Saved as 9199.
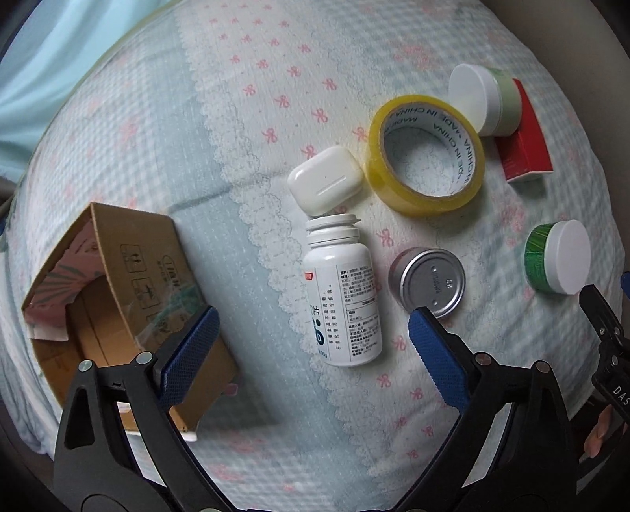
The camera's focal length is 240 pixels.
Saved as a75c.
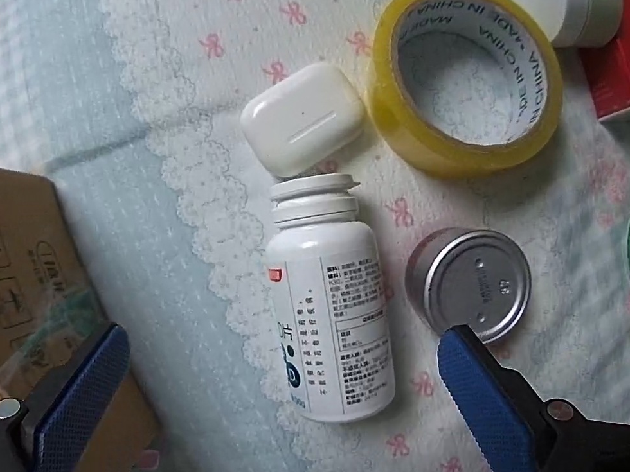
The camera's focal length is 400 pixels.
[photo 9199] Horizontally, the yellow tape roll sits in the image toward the right.
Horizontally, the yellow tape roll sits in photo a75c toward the right.
